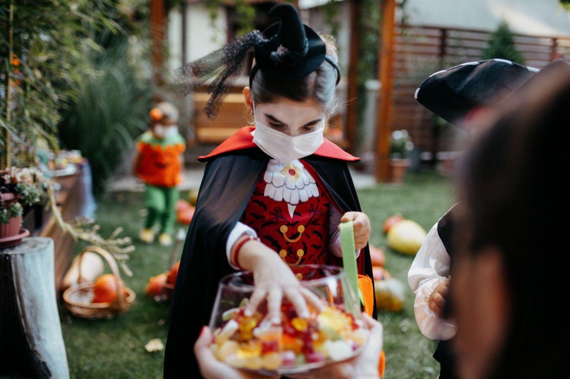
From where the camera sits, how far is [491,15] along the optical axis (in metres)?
11.7

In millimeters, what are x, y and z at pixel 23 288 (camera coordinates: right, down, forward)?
(-1239, 469, 2338)

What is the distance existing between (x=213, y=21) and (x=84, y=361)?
5.83 metres

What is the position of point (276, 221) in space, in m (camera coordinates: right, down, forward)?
(-0.03, 0.11, 1.65)

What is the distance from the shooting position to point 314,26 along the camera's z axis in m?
9.75

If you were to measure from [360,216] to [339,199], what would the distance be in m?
0.19

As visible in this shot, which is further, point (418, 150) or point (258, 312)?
point (418, 150)

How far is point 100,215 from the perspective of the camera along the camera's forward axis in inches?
241

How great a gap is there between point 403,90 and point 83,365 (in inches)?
355

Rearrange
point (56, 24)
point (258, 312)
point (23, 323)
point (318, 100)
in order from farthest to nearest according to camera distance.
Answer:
point (56, 24)
point (23, 323)
point (318, 100)
point (258, 312)

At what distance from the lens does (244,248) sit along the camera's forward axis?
4.34 feet

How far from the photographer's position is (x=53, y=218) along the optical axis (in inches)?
135

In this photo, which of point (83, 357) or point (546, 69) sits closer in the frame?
point (546, 69)

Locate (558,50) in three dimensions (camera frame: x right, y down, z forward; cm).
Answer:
(600, -305, 1078)

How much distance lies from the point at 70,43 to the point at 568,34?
38.8ft

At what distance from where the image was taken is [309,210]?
171 cm

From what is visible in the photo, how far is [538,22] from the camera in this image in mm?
11578

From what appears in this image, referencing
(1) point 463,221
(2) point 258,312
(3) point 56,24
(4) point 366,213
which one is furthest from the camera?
(4) point 366,213

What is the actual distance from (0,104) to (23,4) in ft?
1.79

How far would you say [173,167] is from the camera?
5230mm

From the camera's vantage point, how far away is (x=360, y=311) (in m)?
1.21

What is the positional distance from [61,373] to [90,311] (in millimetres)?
969

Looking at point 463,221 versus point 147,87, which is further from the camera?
point 147,87
